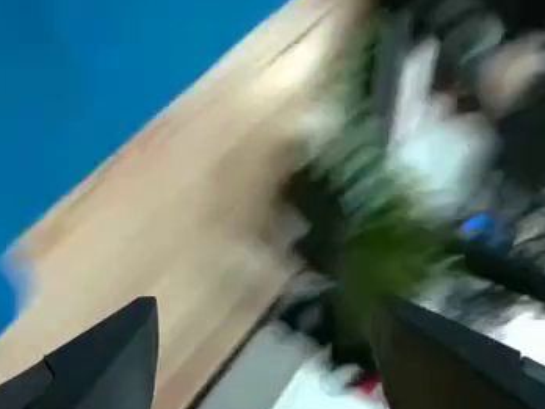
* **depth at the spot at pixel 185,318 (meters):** 0.30
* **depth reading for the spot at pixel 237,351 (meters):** 0.39
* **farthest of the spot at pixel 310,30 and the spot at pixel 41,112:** spot at pixel 310,30
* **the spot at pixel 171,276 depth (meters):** 0.27
